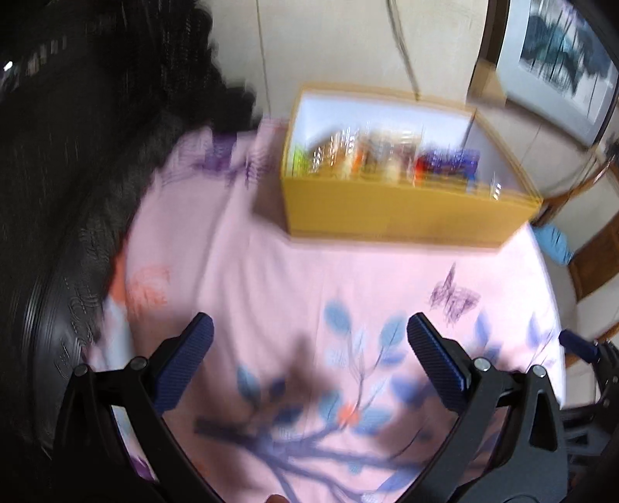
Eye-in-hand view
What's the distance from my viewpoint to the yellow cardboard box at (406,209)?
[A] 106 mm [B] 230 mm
B
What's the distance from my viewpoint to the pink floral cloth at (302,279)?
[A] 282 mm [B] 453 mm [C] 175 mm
A
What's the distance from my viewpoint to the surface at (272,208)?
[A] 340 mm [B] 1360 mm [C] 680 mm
A
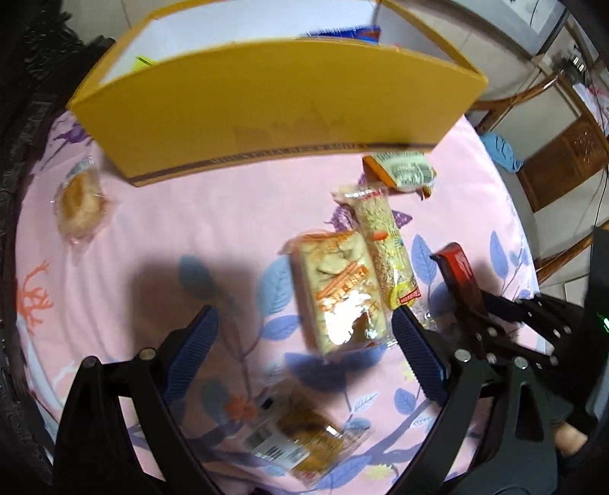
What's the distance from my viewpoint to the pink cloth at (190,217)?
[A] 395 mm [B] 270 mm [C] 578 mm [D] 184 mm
D
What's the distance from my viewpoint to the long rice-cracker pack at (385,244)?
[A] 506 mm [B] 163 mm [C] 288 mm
B
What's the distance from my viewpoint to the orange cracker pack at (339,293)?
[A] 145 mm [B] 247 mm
A
